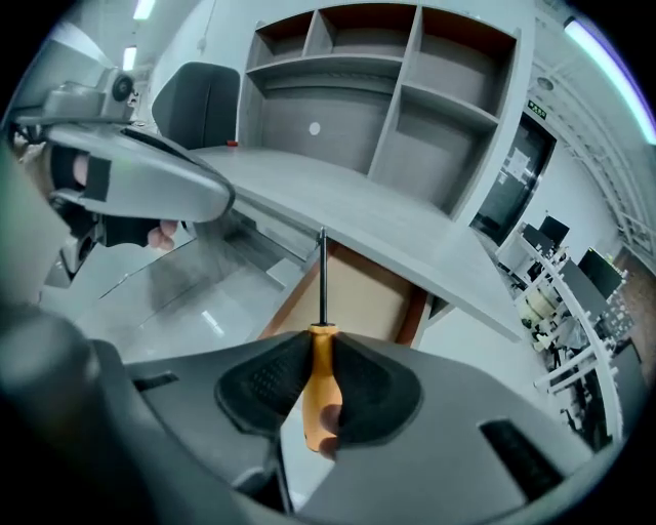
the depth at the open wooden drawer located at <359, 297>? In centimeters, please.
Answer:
26.0 centimeters.
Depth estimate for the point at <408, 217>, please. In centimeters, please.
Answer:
24.0 centimeters.
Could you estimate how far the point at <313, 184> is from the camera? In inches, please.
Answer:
10.2 inches.
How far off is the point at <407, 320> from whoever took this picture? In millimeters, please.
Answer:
229 millimeters.
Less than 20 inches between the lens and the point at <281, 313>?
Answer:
Yes.
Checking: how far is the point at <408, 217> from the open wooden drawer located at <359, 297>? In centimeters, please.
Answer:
16.1 centimeters.
